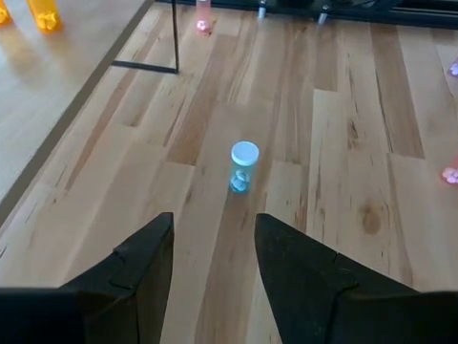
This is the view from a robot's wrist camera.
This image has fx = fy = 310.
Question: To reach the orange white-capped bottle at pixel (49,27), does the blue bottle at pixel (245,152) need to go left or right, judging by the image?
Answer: left

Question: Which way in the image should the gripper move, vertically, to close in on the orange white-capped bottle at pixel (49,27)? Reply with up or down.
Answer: up

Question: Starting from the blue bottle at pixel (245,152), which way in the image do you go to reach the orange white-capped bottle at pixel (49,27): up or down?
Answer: up

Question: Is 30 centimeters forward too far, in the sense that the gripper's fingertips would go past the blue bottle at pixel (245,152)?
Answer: yes

